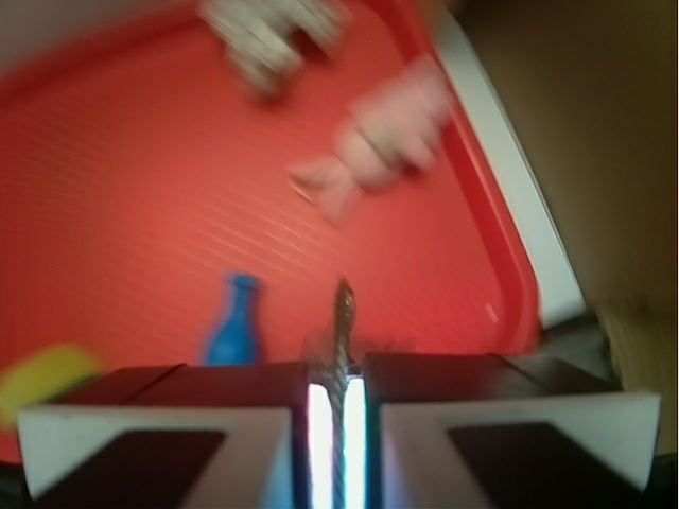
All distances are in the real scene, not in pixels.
Pixel 179,50 and pixel 61,329 sit about 20 centimetres from each other.
Pixel 179,50 lies at roughly 23 centimetres from the camera.
Going straight from pixel 551,209 to pixel 203,298 covers 24 centimetres.
From the viewpoint of this photo, pixel 551,209 is 24 centimetres away.
From pixel 249,42 to pixel 312,274 it is 14 centimetres.
From the lens, pixel 203,298 is about 22 centimetres away.
The estimated depth of pixel 249,42 from the camera is 19 centimetres.
Pixel 61,329 has a depth from the camera of 21 centimetres.
